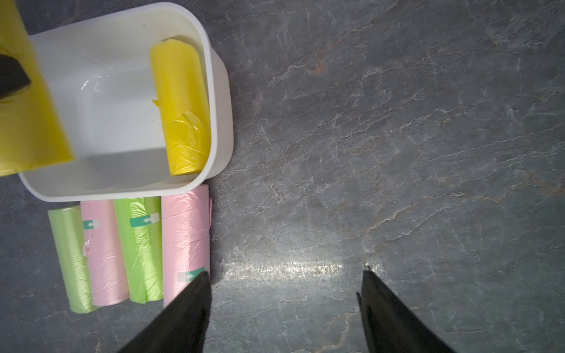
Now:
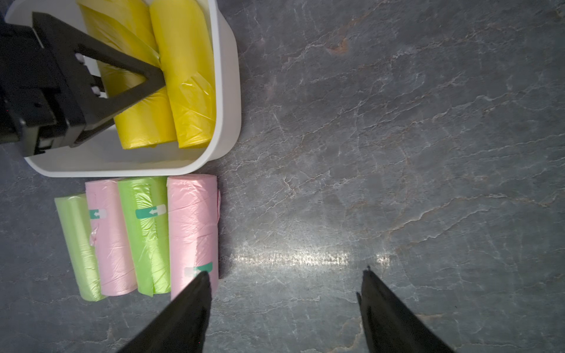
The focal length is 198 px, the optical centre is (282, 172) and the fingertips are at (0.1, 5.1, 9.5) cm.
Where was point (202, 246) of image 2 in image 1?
[194, 251]
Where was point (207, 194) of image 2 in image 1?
[199, 201]
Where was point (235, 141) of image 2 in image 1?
[229, 158]
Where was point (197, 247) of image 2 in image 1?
[190, 252]
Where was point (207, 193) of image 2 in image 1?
[199, 201]
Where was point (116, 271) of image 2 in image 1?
[108, 280]
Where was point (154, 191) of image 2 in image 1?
[149, 200]
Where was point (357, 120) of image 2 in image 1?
[335, 131]
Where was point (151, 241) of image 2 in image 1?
[144, 248]
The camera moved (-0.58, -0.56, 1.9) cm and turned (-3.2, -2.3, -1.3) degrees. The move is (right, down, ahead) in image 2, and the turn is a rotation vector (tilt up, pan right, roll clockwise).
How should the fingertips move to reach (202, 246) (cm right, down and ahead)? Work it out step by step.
In image 1: (194, 251)
Lens distortion: small
Corrected for the turn = (194, 251) rotated by (3.2, 2.3, 1.3) degrees = (203, 235)
Disparity in y = 235 - 246 = -11 px
Pixels from centre = 235 - 172 = 63 px
Depth = (focal length * move down - pixels from centre * move ahead) / disparity = (198 * (-0.56) - 63 * 1.9) / (-11) = (-110.88 - 119.7) / (-11) = -230.58 / (-11) = 21.0 cm
Right of the camera: about -8.6 cm
Down from the camera: about 7.3 cm
Offset = (right, down, depth) - fingertips = (-8.6, 7.3, 21.0) - (0.1, 5.1, 9.5) = (-8.7, 2.2, 11.5) cm
If I closed now, would that point be between the fingertips? no
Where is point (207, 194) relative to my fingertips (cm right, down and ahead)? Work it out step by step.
In image 1: (199, 201)
Lens distortion: small
Corrected for the turn = (199, 201) rotated by (3.2, 2.3, 1.3) degrees = (208, 188)
Disparity in y = 188 - 194 = -6 px, too small to triangulate
Depth: about 21.0 cm
Right of the camera: about -8.0 cm
Down from the camera: about 2.1 cm
Offset = (right, down, depth) - fingertips = (-8.0, 2.1, 21.0) - (0.1, 5.1, 9.5) = (-8.1, -3.0, 11.5) cm
If I closed now, would that point be between the fingertips? no
